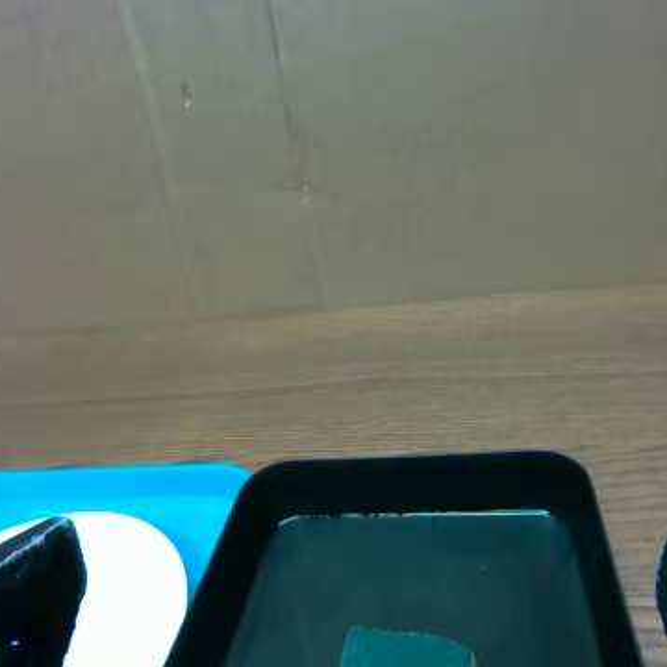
Project the fingertip-to-black tray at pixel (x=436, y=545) vector onto the approach axis: how long is it? (in cm) Format: JSON
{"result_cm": 17.9}
Estimate the left/right move needed to align the gripper with the black tray. (in cm) Format: JSON Use signs: + is left.
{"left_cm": -3.7}
